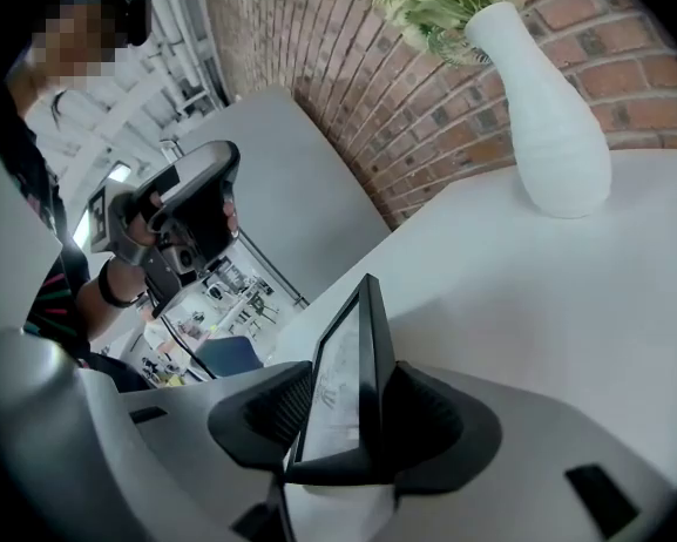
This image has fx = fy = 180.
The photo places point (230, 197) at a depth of 172 millimetres.
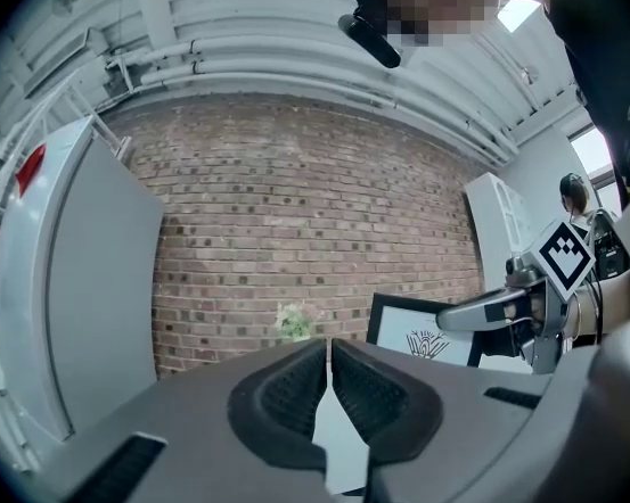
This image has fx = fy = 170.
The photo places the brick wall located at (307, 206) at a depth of 937 millimetres.
